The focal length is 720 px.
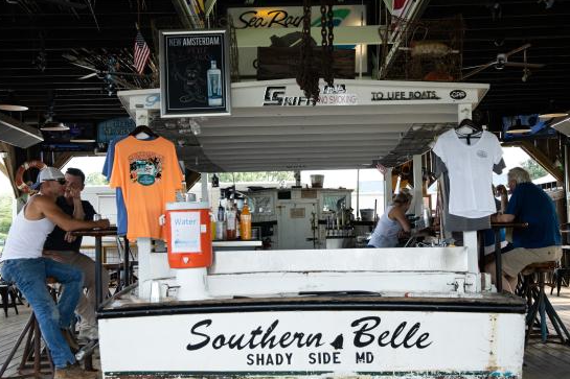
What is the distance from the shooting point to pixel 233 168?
9.44 metres

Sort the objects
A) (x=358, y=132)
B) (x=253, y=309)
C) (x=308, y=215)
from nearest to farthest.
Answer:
1. (x=253, y=309)
2. (x=358, y=132)
3. (x=308, y=215)

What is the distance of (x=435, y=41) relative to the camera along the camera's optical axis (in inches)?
300

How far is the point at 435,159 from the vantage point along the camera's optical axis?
6168 millimetres

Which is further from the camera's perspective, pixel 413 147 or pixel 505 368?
pixel 413 147

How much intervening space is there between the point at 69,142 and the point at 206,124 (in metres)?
13.3

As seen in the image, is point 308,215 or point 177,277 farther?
point 308,215

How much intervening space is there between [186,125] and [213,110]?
772 millimetres

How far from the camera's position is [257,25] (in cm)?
1072

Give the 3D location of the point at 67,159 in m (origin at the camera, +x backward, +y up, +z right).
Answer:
(-20.59, 0.87, -6.21)

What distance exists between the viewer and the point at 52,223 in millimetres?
6175

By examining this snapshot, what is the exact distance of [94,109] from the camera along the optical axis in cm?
1729

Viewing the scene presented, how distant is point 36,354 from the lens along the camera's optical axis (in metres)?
6.29

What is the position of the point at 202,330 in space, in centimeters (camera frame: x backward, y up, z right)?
(-525, -103, -60)

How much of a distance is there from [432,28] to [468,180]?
7.35 ft

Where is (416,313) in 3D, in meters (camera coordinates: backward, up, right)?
(-5.22, -0.90, 0.96)

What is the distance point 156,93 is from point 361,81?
1.69 meters

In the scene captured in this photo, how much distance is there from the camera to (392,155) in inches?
345

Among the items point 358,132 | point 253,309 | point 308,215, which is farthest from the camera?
point 308,215

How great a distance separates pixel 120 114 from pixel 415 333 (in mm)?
14670

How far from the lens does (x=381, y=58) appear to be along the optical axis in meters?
10.4

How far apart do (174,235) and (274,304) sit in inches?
36.8

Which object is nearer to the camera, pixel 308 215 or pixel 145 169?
pixel 145 169
